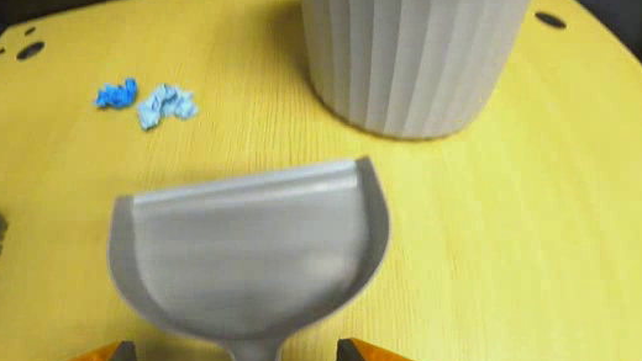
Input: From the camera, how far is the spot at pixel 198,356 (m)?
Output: 0.225 metres.
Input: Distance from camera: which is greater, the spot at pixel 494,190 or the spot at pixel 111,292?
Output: The spot at pixel 494,190.
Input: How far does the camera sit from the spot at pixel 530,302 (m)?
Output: 0.245 metres.
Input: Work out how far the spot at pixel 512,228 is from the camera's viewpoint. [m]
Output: 0.282 metres.
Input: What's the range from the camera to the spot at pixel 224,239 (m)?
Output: 0.275 metres.
